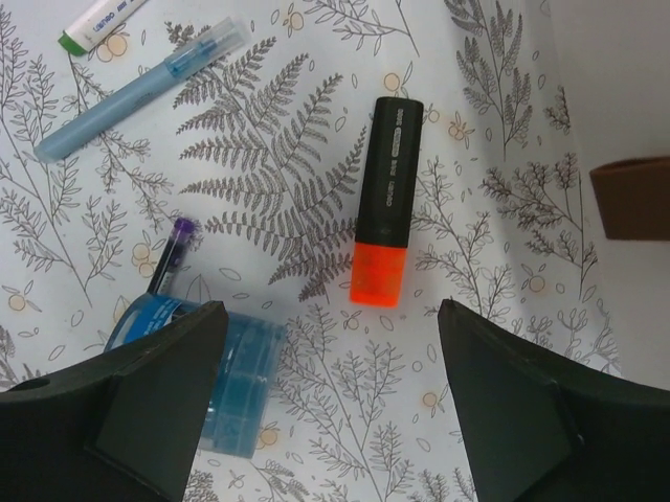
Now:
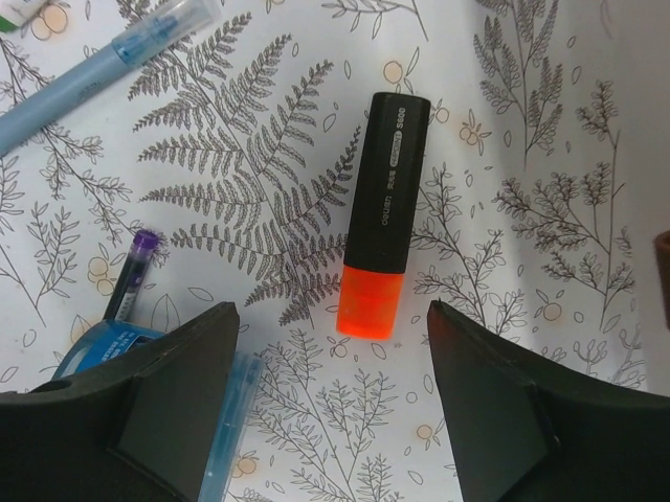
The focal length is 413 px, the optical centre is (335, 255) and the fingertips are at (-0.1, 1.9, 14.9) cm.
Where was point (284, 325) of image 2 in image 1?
[302, 301]
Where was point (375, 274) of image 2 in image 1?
[382, 248]
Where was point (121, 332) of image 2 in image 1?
[163, 302]
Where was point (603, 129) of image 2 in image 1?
[567, 125]
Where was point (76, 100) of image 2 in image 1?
[131, 109]
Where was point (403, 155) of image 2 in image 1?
[403, 147]
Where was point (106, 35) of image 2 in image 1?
[157, 56]
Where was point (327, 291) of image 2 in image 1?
[340, 269]
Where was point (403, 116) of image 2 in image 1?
[401, 115]
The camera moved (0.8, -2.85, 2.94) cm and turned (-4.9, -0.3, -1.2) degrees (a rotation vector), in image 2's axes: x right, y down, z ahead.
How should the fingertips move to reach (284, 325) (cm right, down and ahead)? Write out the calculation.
Same point in image 1: (302, 301)
Lens distortion: small
Corrected for the turn = (302, 301) rotated by (4.9, 0.3, 1.2) degrees = (304, 265)
Disparity in y = 265 - 325 = -60 px
Pixels from centre = 265 - 255 = 10 px
Depth = (focal length * move down - pixels from centre * move ahead) / disparity = (413 * (-2.85) - 10 * 2.94) / (-60) = (-1177.05 - 29.4) / (-60) = -1206.45 / (-60) = 20.1 cm
Right of the camera = (x - centre x) * depth / focal length = (284 - 335) * 20.1 / 413 = -2.5 cm
Down from the camera = (y - centre y) * depth / focal length = (325 - 255) * 20.1 / 413 = 3.4 cm
From the fingertips = (right, down, depth) - fingertips = (-2.5, 3.4, 20.1) - (-0.1, 1.9, 14.9) = (-2.4, 1.5, 5.2) cm
Between the fingers? no
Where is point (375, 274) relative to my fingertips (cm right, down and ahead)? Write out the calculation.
Same point in image 1: (382, 248)
Lens distortion: small
Corrected for the turn = (382, 248) rotated by (4.9, 0.3, 1.2) degrees = (385, 214)
Disparity in y = 214 - 274 = -60 px
Pixels from centre = 214 - 255 = -41 px
Depth = (focal length * move down - pixels from centre * move ahead) / disparity = (413 * (-2.85) - (-41) * 2.94) / (-60) = (-1177.05 - (-120.54)) / (-60) = -1056.51 / (-60) = 17.6 cm
Right of the camera = (x - centre x) * depth / focal length = (375 - 335) * 17.6 / 413 = 1.7 cm
Down from the camera = (y - centre y) * depth / focal length = (274 - 255) * 17.6 / 413 = 0.8 cm
From the fingertips = (right, down, depth) - fingertips = (1.7, 0.8, 17.6) - (-0.1, 1.9, 14.9) = (1.8, -1.1, 2.7) cm
Between the fingers? no
